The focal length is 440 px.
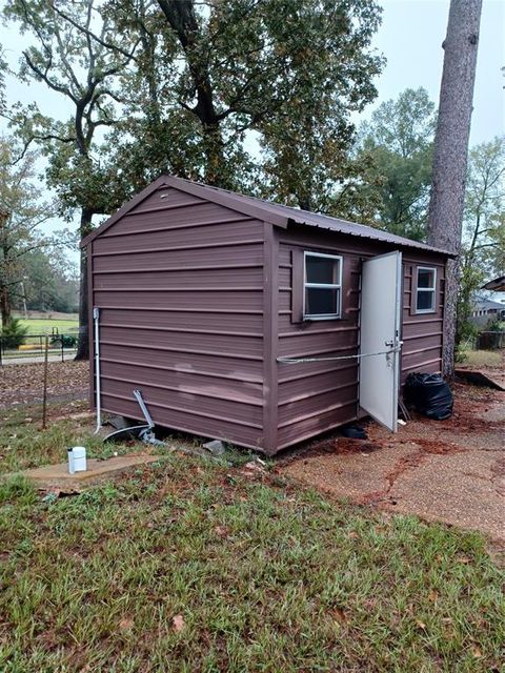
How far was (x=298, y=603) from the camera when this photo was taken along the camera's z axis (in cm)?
210

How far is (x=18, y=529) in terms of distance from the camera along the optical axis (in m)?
2.56

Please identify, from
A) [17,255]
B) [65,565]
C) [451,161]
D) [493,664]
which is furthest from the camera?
[17,255]

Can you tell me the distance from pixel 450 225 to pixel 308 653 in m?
8.10

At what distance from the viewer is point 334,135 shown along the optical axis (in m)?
11.0

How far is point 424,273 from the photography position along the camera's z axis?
22.8ft

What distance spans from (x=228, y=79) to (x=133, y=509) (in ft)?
31.5

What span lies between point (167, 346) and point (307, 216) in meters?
2.40

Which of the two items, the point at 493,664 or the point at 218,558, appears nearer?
the point at 493,664

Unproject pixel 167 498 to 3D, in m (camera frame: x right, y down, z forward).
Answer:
(-0.59, 1.13, 3.09)

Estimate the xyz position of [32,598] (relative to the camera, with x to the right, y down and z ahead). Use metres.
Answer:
(-1.01, 1.20, 2.02)

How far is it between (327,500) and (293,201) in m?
10.8

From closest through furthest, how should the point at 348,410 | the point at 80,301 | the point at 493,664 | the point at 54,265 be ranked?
the point at 493,664 → the point at 348,410 → the point at 80,301 → the point at 54,265

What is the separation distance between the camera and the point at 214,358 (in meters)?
4.65

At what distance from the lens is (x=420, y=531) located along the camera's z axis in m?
2.80

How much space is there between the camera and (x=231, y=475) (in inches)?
146

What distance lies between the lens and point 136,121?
10.9 metres

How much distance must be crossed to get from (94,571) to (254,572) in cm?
82

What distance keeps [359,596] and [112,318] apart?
187 inches

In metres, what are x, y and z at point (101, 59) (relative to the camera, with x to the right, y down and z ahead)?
(-4.52, -8.29, 13.25)

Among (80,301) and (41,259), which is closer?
(80,301)

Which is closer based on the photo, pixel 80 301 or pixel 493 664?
pixel 493 664

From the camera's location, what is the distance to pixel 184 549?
2.47m
